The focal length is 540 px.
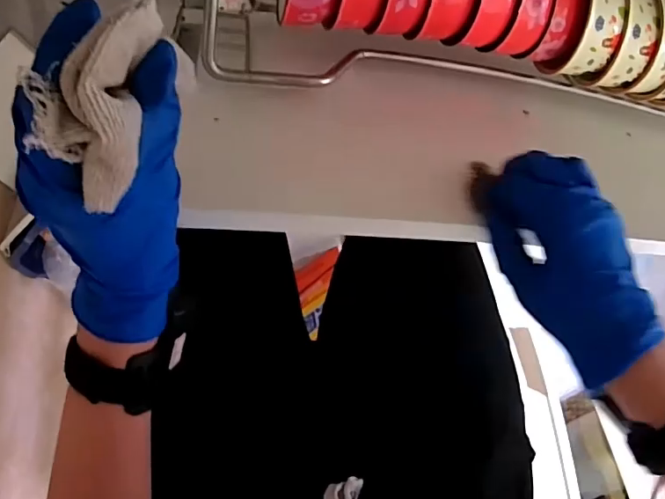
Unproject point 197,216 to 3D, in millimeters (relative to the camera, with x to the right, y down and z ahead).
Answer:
(-78, -19, 309)

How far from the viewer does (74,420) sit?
0.266m

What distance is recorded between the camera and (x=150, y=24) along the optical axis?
7.17 inches

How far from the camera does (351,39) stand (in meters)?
0.423

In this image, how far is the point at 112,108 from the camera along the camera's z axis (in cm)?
17.4

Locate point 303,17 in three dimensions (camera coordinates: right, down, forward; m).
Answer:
(-0.019, -0.168, 0.365)

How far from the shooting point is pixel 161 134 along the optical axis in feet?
0.693

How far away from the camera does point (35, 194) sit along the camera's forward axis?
0.658ft

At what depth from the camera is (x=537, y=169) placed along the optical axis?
285 mm

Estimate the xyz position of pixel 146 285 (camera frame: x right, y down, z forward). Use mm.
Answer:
(-90, 17, 252)

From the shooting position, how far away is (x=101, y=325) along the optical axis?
0.254 m

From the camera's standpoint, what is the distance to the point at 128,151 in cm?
19.0
